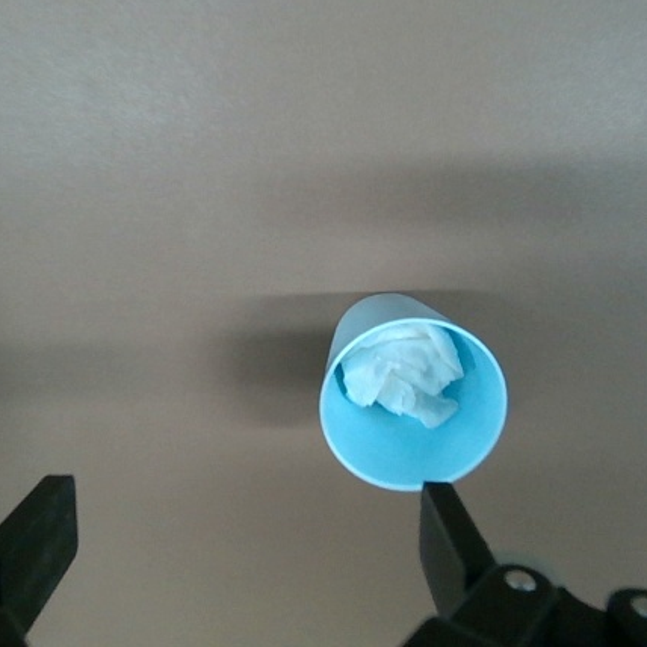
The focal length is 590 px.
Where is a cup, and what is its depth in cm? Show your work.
Location: (396, 454)
Opposite edges: (368, 480), (448, 321)
Size in pixels = √((448 - 368)² + (480 - 321)²) = 178 px
Physical size ≈ 8.3 cm
Distance from the camera = focal length · physical size / size in pixels = 590 · 8.3 / 178 = 27.5 cm
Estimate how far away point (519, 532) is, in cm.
35.1
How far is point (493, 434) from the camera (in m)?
0.25
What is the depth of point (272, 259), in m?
0.31
